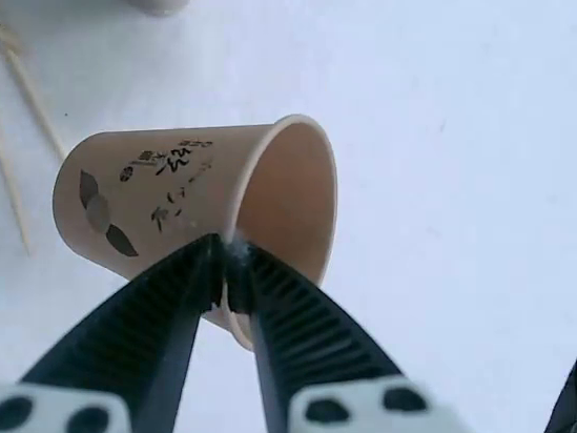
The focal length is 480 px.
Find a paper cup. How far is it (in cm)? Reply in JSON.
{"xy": [166, 187], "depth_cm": 15.4}
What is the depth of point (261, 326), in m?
0.100
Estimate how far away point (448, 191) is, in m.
0.352
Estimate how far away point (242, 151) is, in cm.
14.4
